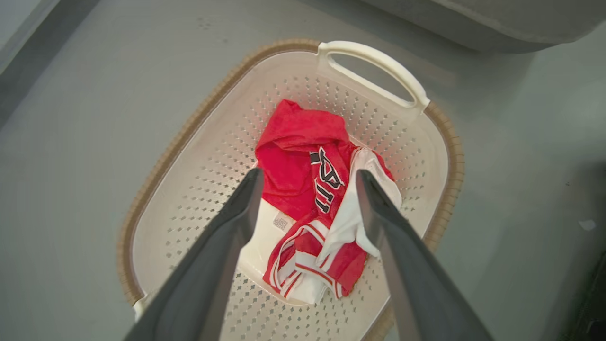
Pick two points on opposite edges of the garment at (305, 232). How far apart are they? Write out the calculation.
Real span ~ 23.9 cm
Opposite edges: (283, 295), (344, 124)
Span in the image = sqrt((344 - 283)**2 + (295 - 124)**2) = 182 px
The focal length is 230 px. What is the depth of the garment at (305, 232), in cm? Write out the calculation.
Distance from the camera = focal length * real span / span in the image = 230 * 23.9 / 182 = 30.2 cm
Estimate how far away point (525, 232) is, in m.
0.322
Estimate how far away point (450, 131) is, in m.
0.202
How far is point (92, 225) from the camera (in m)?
0.373
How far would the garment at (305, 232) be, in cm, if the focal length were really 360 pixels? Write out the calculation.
Distance from the camera = focal length * real span / span in the image = 360 * 23.9 / 182 = 47.3 cm
